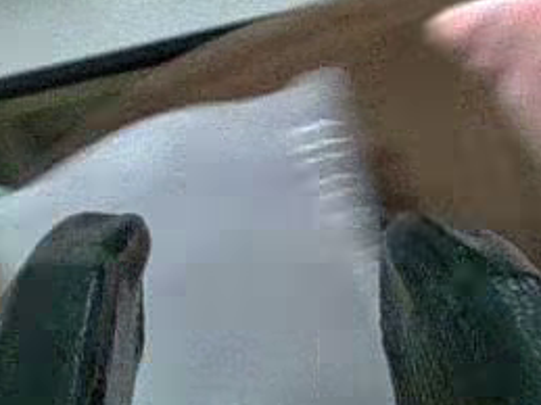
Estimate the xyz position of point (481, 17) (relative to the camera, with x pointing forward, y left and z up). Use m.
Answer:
(0.408, -0.099, 0.087)

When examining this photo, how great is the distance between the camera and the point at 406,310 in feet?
0.29

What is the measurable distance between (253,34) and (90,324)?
713mm

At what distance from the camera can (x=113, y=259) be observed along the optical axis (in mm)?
79

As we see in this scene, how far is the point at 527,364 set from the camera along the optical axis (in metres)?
0.07

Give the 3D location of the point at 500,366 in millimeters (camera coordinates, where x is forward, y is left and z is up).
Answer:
(70, -18, -13)

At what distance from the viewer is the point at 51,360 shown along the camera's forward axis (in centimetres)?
6.6

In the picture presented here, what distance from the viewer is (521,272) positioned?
0.08m

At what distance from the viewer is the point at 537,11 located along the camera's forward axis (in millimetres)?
387

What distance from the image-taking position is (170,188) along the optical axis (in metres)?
0.53

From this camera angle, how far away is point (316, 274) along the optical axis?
528 mm

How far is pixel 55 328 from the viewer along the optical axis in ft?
0.23

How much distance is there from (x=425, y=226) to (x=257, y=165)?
0.45 meters

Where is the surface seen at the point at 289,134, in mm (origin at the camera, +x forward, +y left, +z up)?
(569, -12, 46)
